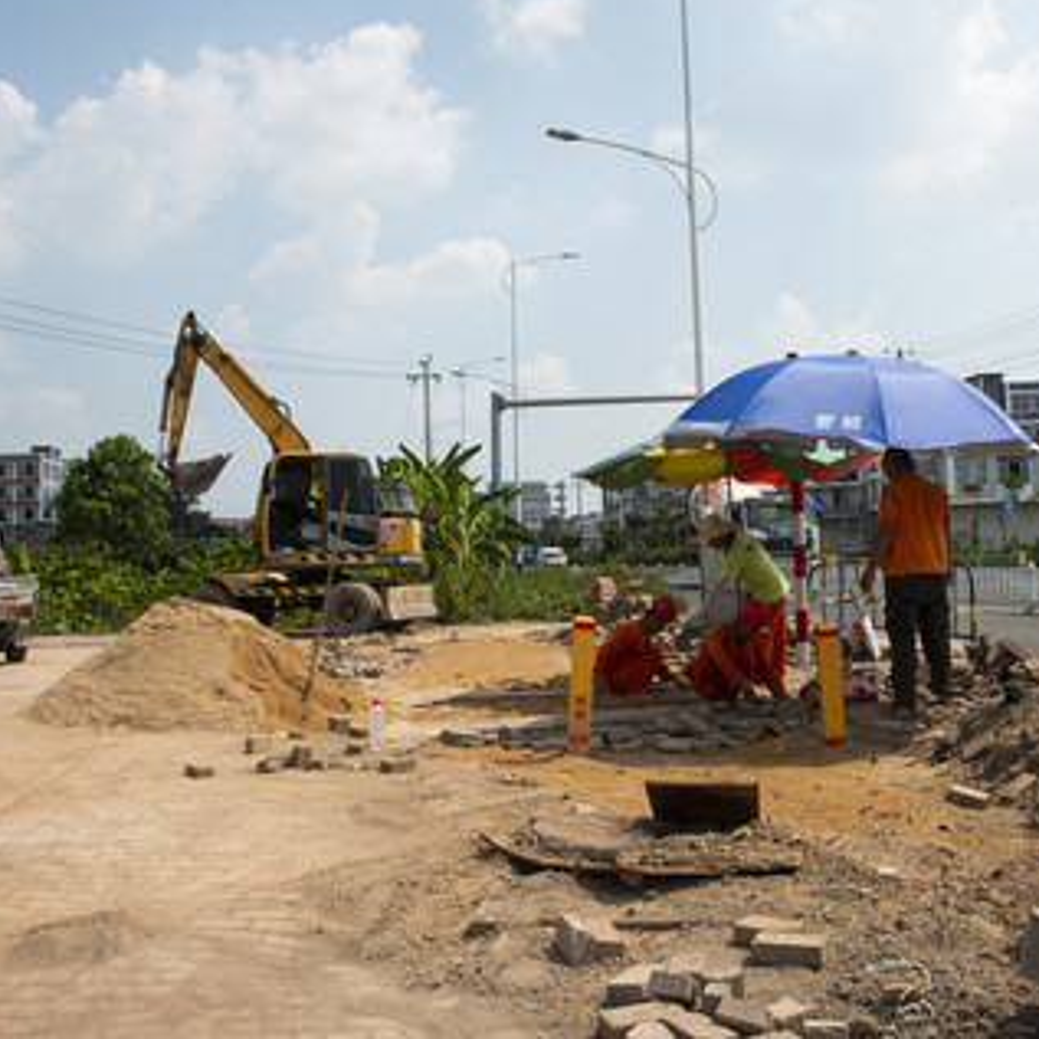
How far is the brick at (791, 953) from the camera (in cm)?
396.9
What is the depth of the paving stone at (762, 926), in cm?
420.7
